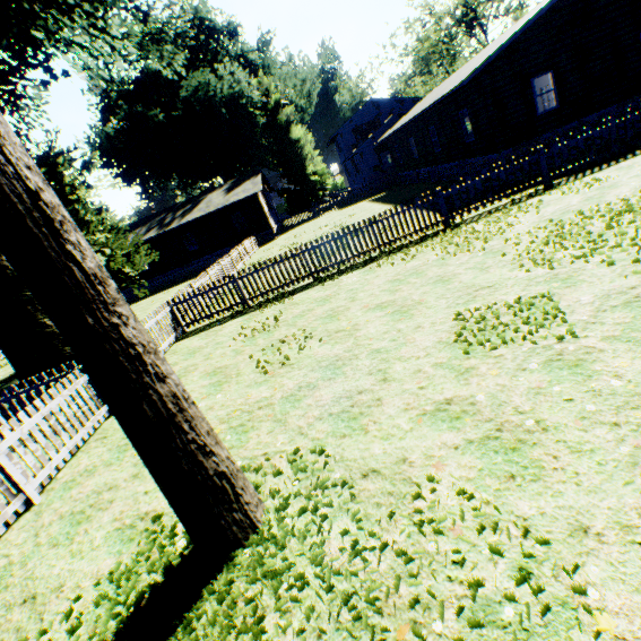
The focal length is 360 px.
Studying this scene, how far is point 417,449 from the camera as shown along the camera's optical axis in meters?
3.84

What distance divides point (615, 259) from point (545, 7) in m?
15.3

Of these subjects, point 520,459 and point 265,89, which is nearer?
point 520,459

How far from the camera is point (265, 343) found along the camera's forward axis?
28.8 ft

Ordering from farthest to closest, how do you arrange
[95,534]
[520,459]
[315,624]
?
[95,534], [520,459], [315,624]

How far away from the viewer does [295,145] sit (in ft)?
129

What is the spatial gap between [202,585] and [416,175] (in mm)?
31891

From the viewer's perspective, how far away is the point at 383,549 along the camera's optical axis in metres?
3.03

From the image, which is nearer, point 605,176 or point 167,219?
point 605,176

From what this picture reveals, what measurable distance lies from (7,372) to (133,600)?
87.7ft

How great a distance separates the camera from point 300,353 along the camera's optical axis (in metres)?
7.35

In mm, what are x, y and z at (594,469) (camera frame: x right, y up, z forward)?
(2194, -1190, 2882)

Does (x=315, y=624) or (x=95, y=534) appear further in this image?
(x=95, y=534)

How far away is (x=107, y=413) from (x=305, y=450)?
5940 mm

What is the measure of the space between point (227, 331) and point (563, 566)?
32.0 feet

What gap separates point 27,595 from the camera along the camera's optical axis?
14.1 feet

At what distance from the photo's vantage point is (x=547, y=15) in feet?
47.7

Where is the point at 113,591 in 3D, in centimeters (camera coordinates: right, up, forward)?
(-207, -271, 383)

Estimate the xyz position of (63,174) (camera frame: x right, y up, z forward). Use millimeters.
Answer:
(-8997, 5150, 12798)

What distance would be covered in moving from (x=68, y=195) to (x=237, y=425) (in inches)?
464

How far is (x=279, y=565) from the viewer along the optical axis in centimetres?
322

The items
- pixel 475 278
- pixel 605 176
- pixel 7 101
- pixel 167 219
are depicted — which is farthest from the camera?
pixel 167 219

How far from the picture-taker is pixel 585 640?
2.08 meters
